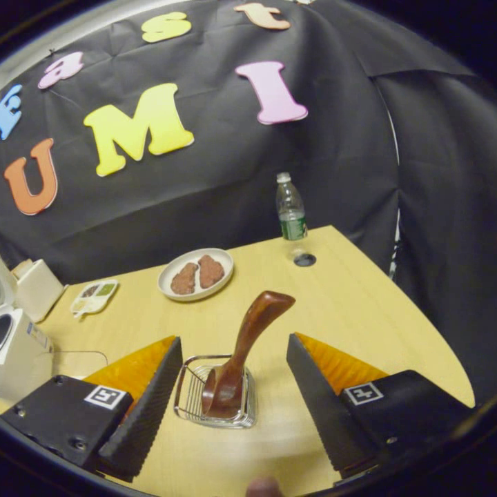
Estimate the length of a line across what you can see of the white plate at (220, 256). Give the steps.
Actual span: about 20.2 cm
Edges: (159, 289), (232, 260)
Span in pixels = sqrt((232 - 159)^2 + (289 - 260)^2) = 79 px
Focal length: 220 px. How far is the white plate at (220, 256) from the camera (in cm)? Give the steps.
Depth = focal length * actual span / span in pixels = 220 * 20.2 / 79 = 56.3 cm
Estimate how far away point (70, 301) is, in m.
0.616
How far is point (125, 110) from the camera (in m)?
0.563
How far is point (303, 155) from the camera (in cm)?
63.9
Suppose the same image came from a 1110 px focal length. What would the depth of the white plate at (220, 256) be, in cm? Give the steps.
Depth = focal length * actual span / span in pixels = 1110 * 20.2 / 79 = 283.8 cm
